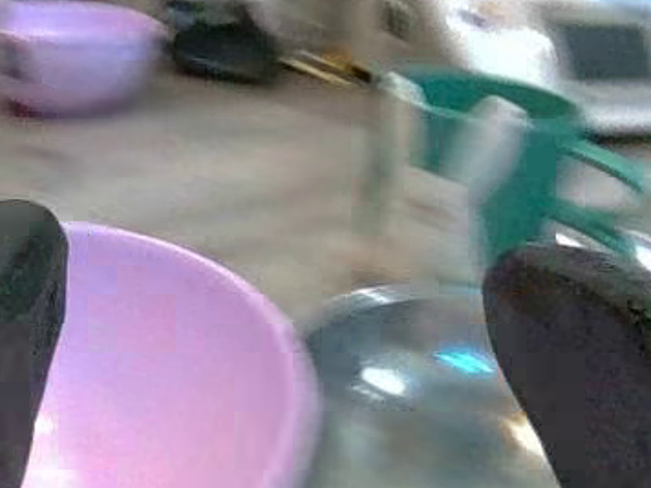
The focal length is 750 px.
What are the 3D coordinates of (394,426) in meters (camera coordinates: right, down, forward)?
(0.020, 0.054, 0.228)

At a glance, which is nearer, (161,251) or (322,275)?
(161,251)

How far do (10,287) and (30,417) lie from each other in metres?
0.019

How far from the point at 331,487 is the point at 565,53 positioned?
0.450 meters

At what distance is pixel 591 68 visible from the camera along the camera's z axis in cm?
56.2

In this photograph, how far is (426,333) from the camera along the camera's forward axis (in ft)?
0.847

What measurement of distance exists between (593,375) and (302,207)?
32.2 centimetres

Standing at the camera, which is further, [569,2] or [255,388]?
[569,2]

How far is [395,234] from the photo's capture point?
0.303 meters

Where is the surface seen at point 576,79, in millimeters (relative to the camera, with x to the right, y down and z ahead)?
(181, -120, 554)

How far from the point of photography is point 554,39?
55.6cm

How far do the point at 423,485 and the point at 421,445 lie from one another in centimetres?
1.4

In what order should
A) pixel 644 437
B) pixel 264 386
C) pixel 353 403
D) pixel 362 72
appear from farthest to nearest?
1. pixel 362 72
2. pixel 353 403
3. pixel 264 386
4. pixel 644 437

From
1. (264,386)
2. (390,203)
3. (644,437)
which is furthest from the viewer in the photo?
(390,203)

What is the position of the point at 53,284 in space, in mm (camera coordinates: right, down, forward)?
(-35, 5, 92)

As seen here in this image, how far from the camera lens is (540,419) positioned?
0.316 ft

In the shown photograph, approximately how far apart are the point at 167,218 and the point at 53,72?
0.536 feet

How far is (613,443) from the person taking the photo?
0.081 metres

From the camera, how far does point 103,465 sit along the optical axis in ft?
0.616

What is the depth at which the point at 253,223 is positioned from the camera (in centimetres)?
37.4

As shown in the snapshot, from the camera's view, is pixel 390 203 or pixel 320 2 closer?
pixel 390 203

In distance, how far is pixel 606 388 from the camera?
0.268 ft
